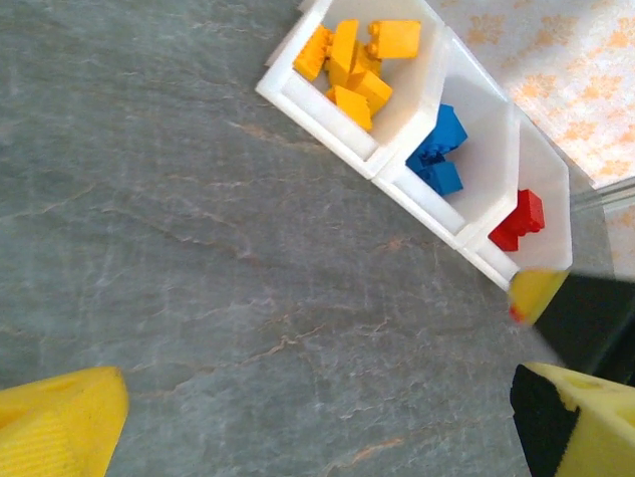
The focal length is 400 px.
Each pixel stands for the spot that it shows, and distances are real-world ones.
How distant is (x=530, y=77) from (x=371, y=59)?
0.371 m

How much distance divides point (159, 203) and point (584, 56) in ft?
2.102

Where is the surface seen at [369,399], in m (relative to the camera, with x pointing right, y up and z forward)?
(0.041, -0.127, 0.312)

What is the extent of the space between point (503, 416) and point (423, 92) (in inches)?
13.10

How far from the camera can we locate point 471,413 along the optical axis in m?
0.381

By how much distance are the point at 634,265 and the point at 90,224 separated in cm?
90.0

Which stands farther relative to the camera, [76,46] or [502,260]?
[502,260]

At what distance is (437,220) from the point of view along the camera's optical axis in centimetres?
36.9

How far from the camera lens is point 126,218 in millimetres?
237

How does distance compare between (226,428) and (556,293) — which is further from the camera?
(226,428)

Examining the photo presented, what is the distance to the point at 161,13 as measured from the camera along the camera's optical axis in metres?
0.289

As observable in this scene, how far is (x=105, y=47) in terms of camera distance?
0.257 meters

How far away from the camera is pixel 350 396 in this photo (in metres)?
0.301

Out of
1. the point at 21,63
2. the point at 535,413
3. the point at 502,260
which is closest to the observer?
the point at 535,413

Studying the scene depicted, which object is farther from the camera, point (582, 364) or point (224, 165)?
point (224, 165)

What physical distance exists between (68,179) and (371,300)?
240mm

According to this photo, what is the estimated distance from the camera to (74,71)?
24.1 cm

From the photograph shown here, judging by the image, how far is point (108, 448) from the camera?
0.287 feet

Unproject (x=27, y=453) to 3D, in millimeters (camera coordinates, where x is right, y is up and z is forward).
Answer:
(-48, -36, 64)

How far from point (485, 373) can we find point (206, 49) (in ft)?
1.319

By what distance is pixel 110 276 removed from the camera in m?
0.223

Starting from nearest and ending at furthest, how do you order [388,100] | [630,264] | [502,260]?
1. [388,100]
2. [502,260]
3. [630,264]

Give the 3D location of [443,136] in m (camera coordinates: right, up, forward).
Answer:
(0.117, 0.095, 0.367)
